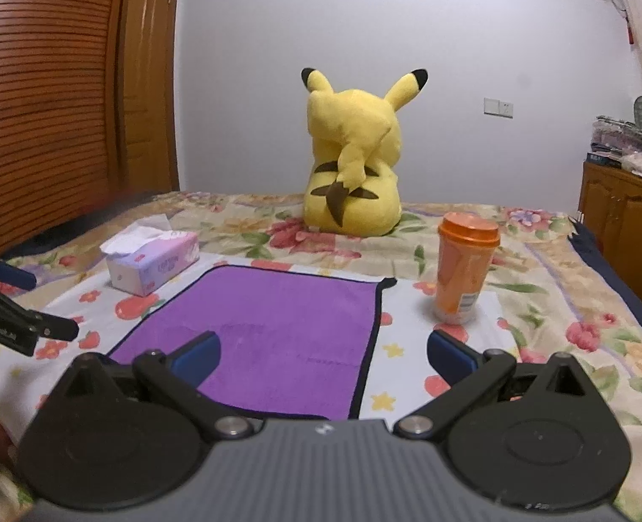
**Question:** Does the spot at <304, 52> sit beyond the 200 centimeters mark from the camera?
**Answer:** No

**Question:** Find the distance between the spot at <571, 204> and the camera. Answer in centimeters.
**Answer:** 141.3 centimeters

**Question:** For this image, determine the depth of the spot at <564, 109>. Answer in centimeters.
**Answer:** 121.1 centimeters

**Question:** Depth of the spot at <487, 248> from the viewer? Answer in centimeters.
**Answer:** 33.4 centimeters

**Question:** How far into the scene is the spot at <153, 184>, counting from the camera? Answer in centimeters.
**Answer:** 175.7 centimeters

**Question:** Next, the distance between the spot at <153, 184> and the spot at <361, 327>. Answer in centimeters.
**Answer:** 185.9 centimeters

